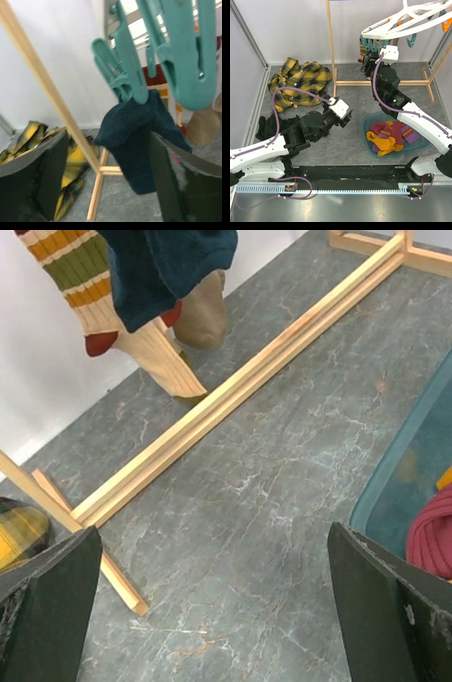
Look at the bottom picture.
How much more must the gripper move forward for its fingers to be level with the hanging striped sock @ (62, 256)?
[A] 524 mm
[B] 353 mm
Answer:
B
Does the hanging striped sock @ (62, 256) lie on the left-hand or right-hand side of the gripper?
[A] left
[B] right
Answer:
A
